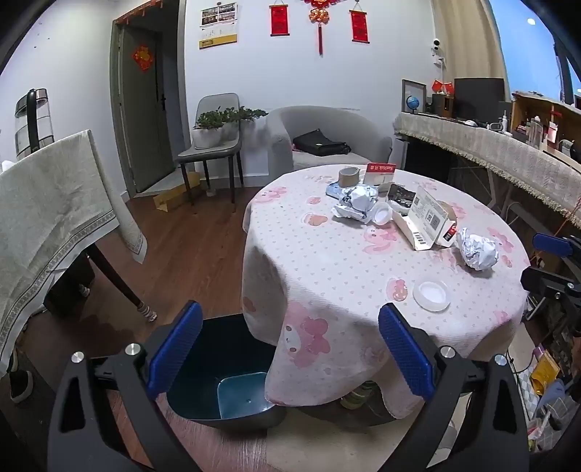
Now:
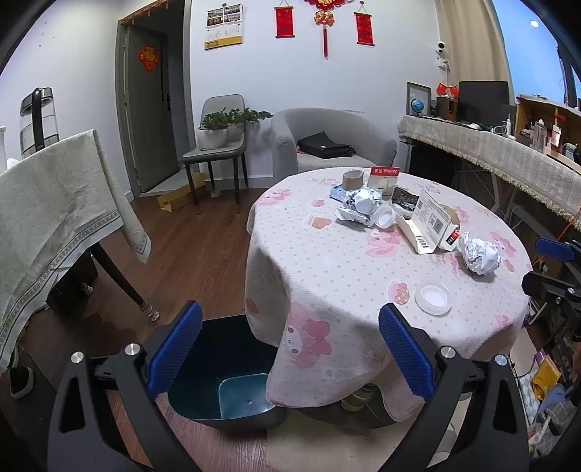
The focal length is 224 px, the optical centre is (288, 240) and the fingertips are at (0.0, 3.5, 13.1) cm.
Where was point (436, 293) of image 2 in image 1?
[434, 289]
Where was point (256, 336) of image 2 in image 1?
[253, 335]
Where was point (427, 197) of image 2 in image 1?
[424, 194]
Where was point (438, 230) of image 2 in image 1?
[435, 226]
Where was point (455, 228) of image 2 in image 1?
[453, 225]
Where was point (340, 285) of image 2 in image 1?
[337, 283]
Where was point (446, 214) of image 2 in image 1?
[443, 210]
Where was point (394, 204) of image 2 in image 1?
[390, 201]
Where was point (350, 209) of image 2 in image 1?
[346, 206]
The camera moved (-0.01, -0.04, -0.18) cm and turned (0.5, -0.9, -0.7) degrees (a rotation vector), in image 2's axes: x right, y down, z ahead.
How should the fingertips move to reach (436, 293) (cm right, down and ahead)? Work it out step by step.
Match in image 1: (434, 289)
Lens distortion: too large to triangulate
Depth ≈ 17.5 cm
Right of the camera ≈ 14.1 cm
Down from the camera ≈ 5.1 cm
From the fingertips = (right, down, depth) - fingertips = (14.1, 5.1, 17.5) - (0.0, 3.5, 13.1) = (14.1, 1.6, 4.4) cm
Would closing now pinch that exact spot? no
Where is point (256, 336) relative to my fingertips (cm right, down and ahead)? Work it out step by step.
Match in image 1: (253, 335)
Lens distortion: small
With the camera's turn undone = (253, 335) rotated by (-0.5, 0.9, 0.7) degrees = (255, 337)
Disparity in x = 255 - 256 = -1 px, too small to triangulate
Depth ≈ 35.4 cm
Right of the camera ≈ -5.5 cm
Down from the camera ≈ 16.4 cm
From the fingertips = (right, down, depth) - fingertips = (-5.5, 16.4, 35.4) - (0.0, 3.5, 13.1) = (-5.5, 12.9, 22.3) cm
Would closing now pinch that exact spot? no
